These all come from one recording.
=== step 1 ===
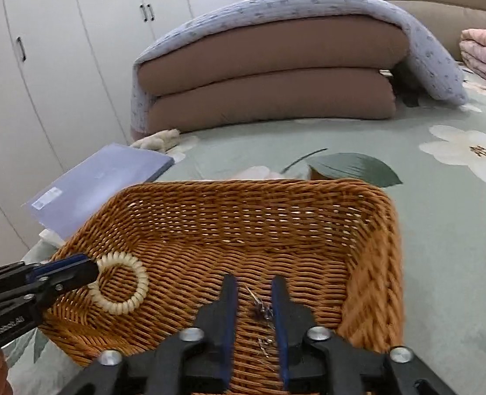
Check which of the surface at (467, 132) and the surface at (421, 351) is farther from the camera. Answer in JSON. {"result": "surface at (467, 132)"}
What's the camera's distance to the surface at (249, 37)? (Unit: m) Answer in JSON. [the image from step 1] {"result_m": 0.487}
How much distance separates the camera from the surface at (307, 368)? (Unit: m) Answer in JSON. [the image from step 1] {"result_m": 0.065}
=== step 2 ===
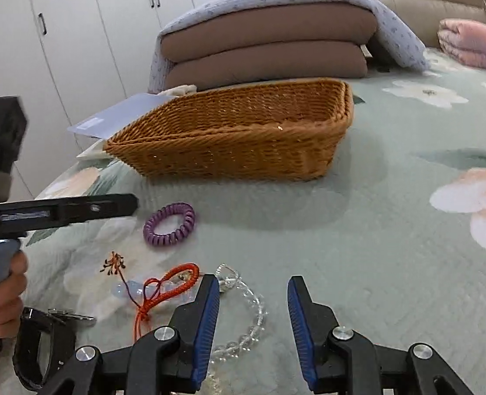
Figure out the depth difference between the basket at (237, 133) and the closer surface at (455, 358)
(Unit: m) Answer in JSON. {"result_m": 0.131}
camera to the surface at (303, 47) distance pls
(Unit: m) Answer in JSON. {"result_m": 0.616}
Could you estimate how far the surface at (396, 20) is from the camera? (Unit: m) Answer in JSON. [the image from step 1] {"result_m": 0.366}
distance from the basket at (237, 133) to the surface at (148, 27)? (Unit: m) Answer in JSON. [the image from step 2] {"result_m": 1.731}
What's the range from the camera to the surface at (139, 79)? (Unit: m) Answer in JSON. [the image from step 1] {"result_m": 0.622}
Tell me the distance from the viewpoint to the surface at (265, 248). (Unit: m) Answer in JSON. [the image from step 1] {"result_m": 0.236}
